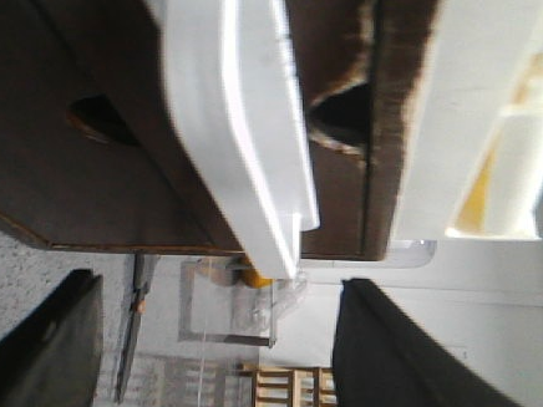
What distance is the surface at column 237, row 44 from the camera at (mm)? 146 millimetres
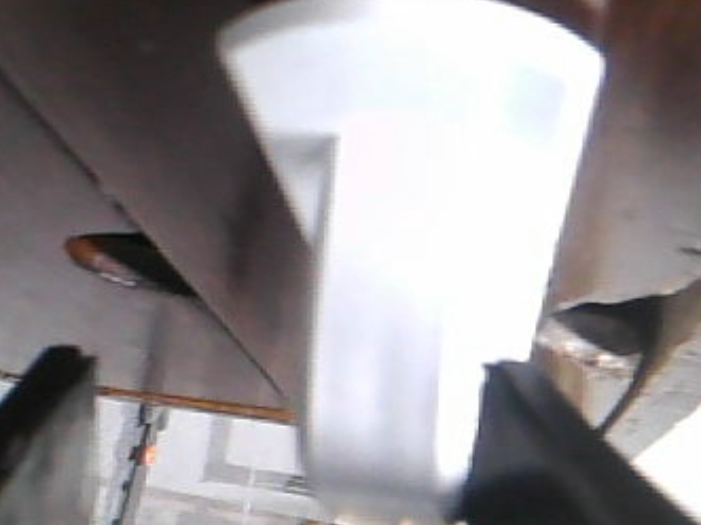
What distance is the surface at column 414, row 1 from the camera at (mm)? 82 millimetres
